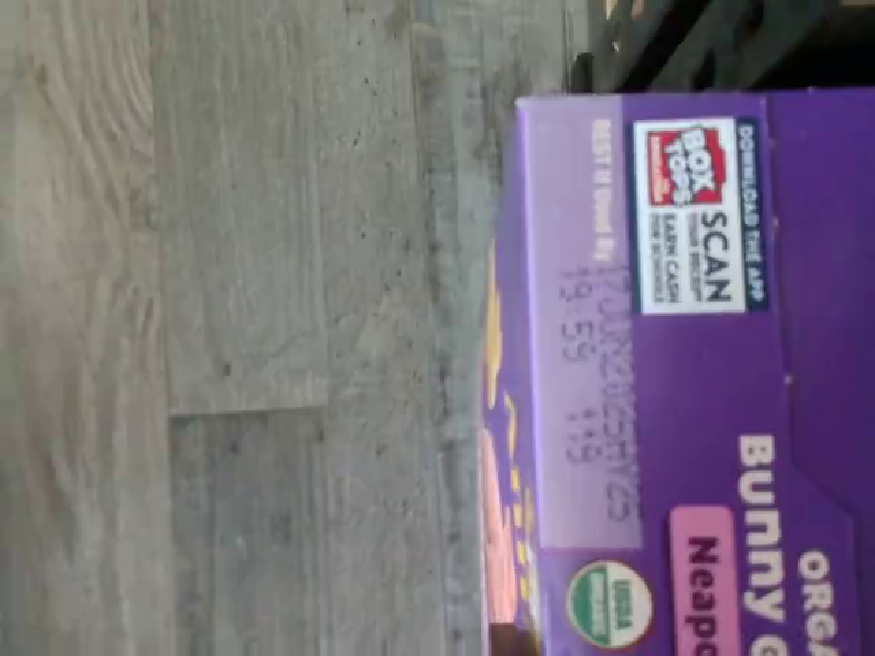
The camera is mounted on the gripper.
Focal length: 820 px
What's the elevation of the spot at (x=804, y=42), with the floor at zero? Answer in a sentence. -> Measured up from the floor, the spot at (x=804, y=42) is at 0.261 metres.
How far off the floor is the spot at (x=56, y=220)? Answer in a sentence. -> Measured up from the floor, the spot at (x=56, y=220) is at 0.000 metres.
